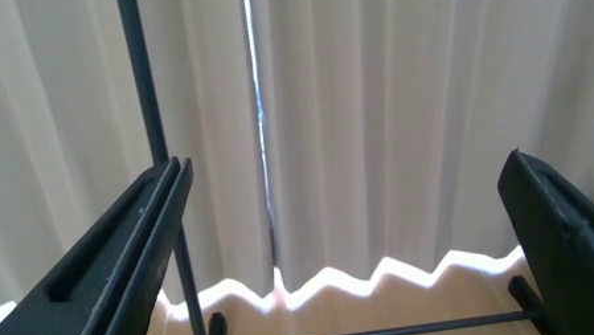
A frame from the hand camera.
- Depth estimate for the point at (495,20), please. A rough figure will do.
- approximately 85cm
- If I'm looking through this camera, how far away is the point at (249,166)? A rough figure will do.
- approximately 92cm
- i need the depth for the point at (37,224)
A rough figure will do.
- approximately 98cm
